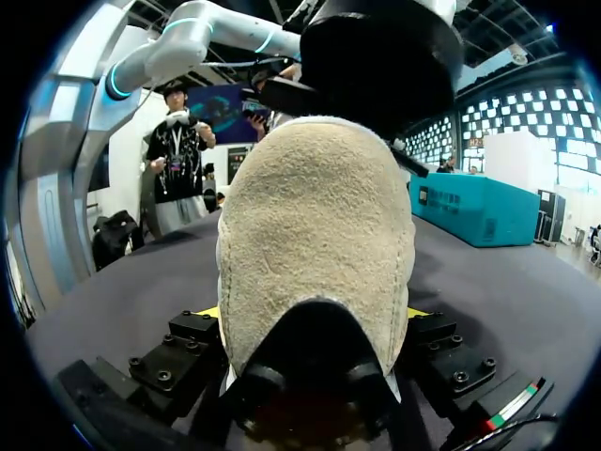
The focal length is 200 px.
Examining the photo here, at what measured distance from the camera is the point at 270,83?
87 mm

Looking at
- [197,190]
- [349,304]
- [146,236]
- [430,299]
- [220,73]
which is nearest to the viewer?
[349,304]

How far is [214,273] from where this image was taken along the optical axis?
20.9 centimetres

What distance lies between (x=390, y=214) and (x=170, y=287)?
0.723 feet

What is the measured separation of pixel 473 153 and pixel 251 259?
6.417m

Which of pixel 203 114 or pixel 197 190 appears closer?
pixel 197 190

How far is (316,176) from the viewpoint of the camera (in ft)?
0.201

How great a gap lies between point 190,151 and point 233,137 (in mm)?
575

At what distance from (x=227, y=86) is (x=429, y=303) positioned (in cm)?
216.9

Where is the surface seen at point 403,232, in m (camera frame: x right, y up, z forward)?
(0.033, -0.001, 0.067)

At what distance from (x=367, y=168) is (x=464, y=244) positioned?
38.2 centimetres

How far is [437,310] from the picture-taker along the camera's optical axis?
14.6 cm

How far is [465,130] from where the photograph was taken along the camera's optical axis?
3.968 m

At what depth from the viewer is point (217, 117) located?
149.9cm

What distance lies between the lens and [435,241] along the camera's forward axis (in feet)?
1.106

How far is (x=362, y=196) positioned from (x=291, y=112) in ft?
0.268

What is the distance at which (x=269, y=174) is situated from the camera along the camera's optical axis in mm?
62

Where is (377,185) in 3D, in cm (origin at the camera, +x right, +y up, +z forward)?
(2.2, 1.6, 6.4)

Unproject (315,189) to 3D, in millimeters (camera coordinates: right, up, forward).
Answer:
(1, 13, 61)

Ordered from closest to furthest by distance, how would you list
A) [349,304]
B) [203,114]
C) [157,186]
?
[349,304] < [157,186] < [203,114]

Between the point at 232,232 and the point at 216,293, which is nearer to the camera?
the point at 232,232

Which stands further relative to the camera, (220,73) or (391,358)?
(220,73)

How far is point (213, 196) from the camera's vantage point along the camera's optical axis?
3342mm
